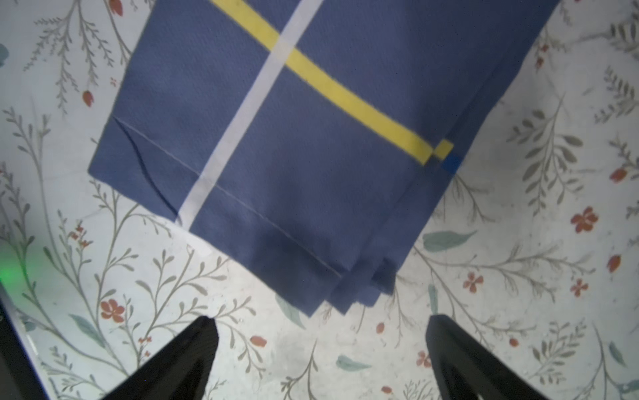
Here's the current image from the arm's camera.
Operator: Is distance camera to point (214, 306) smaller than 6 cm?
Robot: no
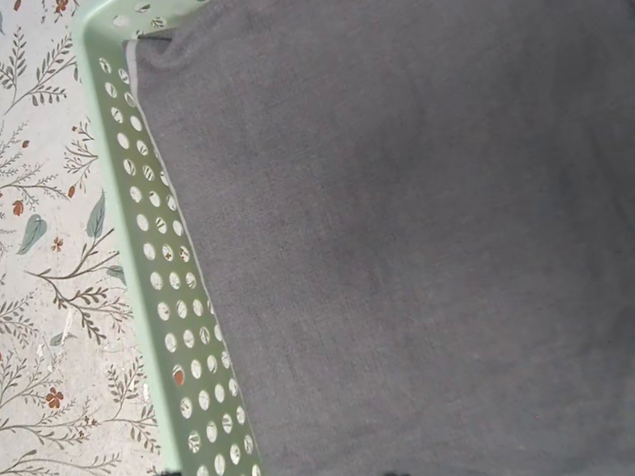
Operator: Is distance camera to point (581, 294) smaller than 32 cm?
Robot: yes
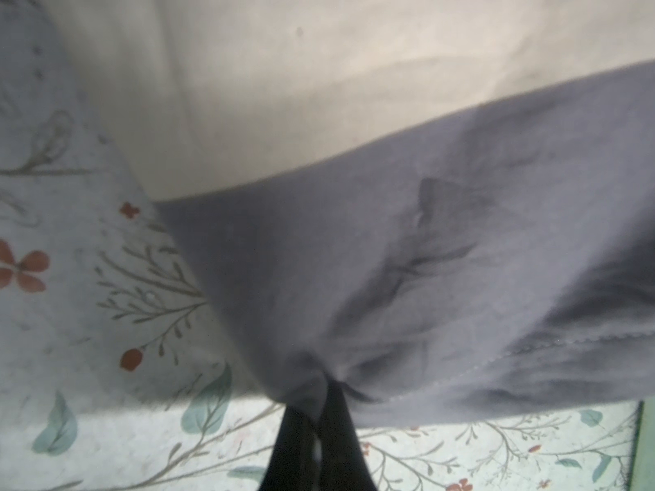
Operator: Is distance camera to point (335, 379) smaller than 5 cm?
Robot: no
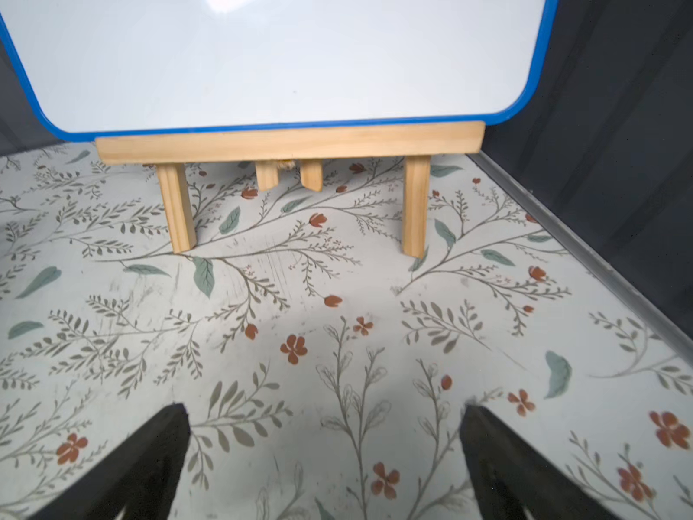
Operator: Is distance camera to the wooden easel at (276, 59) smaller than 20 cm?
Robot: yes
